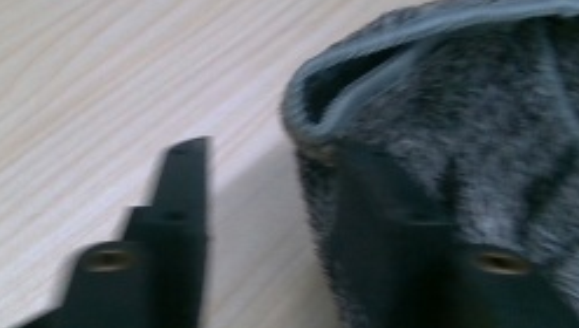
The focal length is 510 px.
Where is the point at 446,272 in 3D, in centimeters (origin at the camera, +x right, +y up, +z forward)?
(2.2, -1.6, 7.7)

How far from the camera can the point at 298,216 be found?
182 millimetres

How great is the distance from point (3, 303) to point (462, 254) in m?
0.147

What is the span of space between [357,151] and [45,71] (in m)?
0.165

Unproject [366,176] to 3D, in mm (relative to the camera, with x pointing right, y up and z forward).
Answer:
(13, -2, 89)

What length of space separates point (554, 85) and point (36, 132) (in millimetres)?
177

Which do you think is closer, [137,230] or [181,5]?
[137,230]

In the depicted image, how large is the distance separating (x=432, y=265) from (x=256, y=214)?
0.359 feet

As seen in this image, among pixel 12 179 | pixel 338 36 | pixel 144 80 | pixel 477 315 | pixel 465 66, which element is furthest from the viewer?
pixel 338 36

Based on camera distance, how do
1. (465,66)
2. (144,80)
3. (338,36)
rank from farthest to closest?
(338,36), (144,80), (465,66)

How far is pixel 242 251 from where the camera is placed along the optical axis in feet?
0.571

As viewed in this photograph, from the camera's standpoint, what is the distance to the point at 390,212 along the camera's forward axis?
0.261 feet

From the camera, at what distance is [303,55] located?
0.730 ft

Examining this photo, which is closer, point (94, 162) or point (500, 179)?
point (500, 179)

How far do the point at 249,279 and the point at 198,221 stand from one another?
0.090 metres

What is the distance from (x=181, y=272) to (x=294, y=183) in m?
0.107

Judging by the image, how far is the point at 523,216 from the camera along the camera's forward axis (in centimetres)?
14.6

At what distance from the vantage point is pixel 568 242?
13.6 cm

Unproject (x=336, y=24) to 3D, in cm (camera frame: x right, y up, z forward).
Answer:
(2.0, 6.3, 23.3)

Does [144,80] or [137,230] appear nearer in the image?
[137,230]

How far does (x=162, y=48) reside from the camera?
0.219 meters

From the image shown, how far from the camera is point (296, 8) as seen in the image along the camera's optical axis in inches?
9.34

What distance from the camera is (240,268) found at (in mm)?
171
